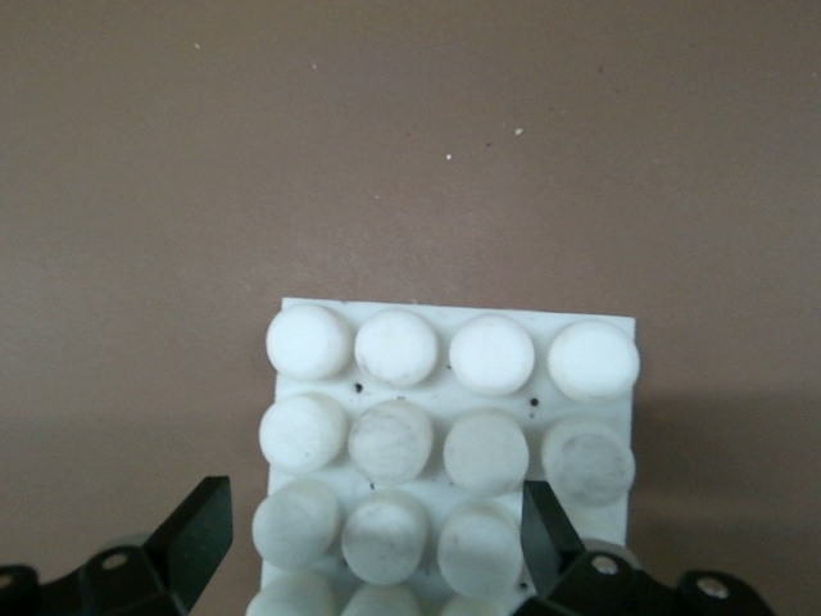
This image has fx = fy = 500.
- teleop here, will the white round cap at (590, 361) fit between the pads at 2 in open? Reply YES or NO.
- YES
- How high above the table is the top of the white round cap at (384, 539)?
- 1.0 in
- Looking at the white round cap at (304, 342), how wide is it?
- 1.2 in
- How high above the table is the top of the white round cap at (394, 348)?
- 1.1 in
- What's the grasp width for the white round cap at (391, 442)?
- 1.1 in
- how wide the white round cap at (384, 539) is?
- 1.1 in
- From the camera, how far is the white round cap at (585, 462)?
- 5.9 in
